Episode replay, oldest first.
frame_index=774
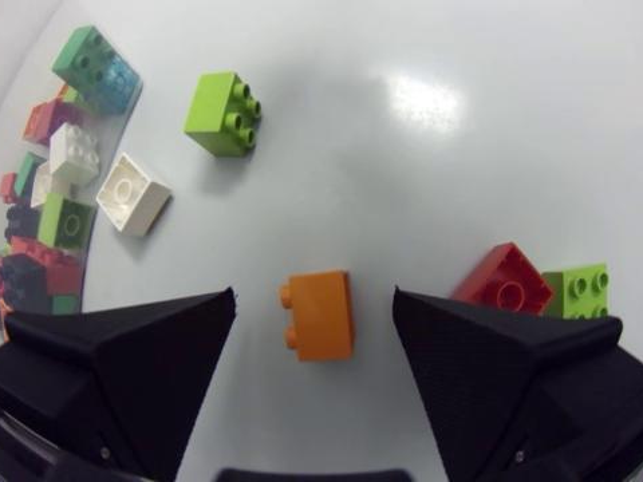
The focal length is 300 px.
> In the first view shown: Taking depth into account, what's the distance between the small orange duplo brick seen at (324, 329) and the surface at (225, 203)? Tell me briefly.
approx 8.1cm
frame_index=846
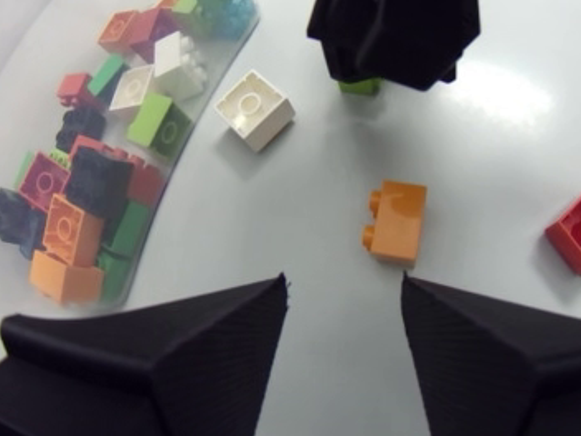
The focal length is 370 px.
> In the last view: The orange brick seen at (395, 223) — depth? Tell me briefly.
Roughly 15.3cm.
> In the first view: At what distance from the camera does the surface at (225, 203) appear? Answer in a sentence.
It's roughly 14.5cm from the lens.
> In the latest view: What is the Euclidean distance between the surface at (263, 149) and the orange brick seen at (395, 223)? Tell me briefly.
Estimated: 9.3cm.
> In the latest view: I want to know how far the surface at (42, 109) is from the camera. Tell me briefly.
Roughly 12.0cm.
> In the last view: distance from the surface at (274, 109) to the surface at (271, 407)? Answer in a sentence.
They're about 15.4cm apart.
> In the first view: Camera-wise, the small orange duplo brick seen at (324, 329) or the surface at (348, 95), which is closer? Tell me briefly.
The small orange duplo brick seen at (324, 329).
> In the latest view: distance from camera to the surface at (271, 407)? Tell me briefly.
Around 17.7cm.
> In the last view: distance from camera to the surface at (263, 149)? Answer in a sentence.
It's roughly 21.1cm from the lens.
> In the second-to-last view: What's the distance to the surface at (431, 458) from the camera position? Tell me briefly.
Roughly 11.8cm from the viewpoint.
